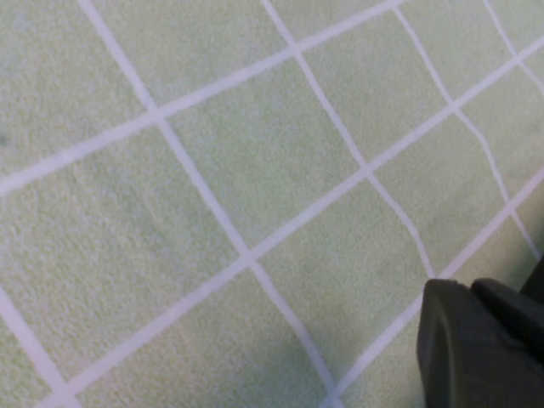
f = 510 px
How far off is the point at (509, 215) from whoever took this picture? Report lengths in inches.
6.8 inches or so.

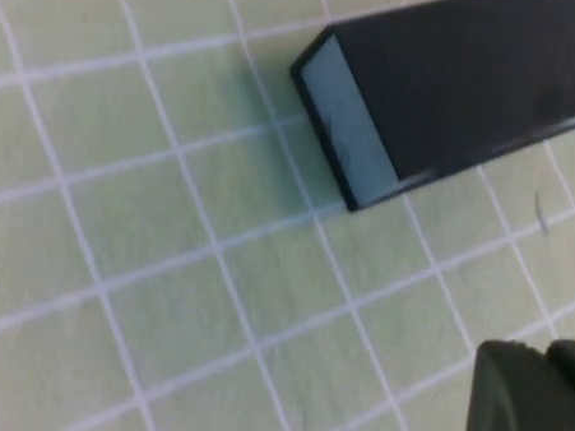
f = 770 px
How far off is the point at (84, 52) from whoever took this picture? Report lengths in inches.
12.5 inches or so.

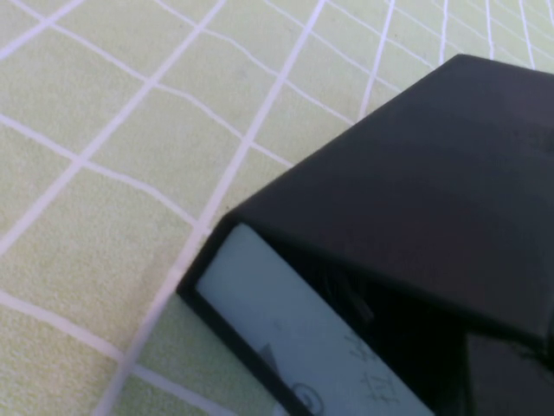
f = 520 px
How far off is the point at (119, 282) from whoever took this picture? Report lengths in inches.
5.3 inches or so.

